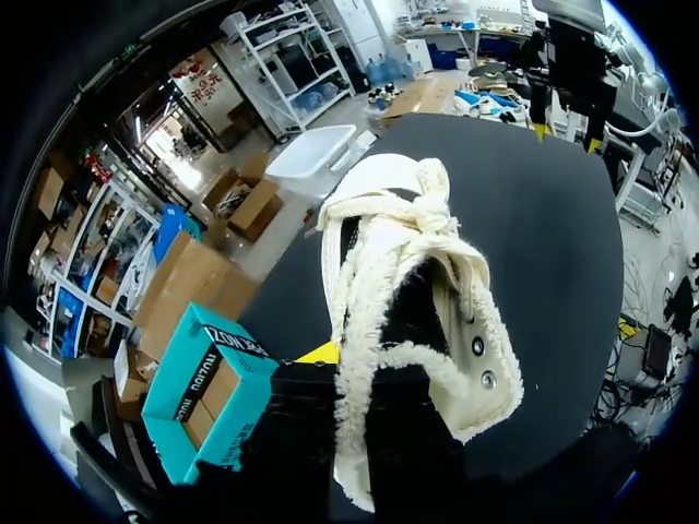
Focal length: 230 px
In camera coordinates, the spot at (447, 150) has a depth of 0.50 meters.
The distance from the camera to the spot at (189, 173) exceeds that to the spot at (224, 205) by 0.78 meters.
The picture puts the spot at (534, 178) at a depth of 0.36 meters.
Of the spot at (273, 144) and the spot at (318, 85), the one sitting further away is the spot at (273, 144).
